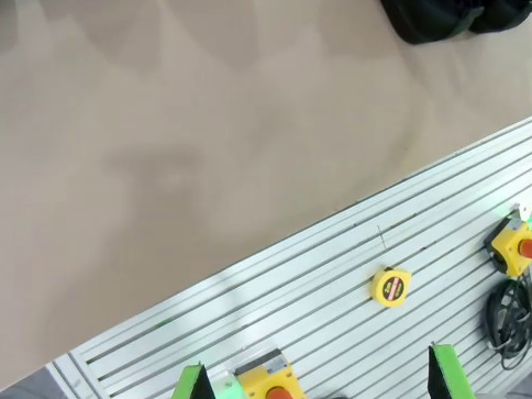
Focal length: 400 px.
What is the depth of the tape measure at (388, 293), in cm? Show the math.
Actual size ≈ 5.8 cm
Endpoints: (386, 306), (393, 269)
Size in the image = √((393 - 386)² + (306 - 269)²) = 38 px
Depth = focal length × actual size / size in the image = 400 × 5.8 / 38 = 61.1 cm
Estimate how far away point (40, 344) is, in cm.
32.6
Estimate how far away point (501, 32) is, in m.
0.46
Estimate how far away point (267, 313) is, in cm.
56.5
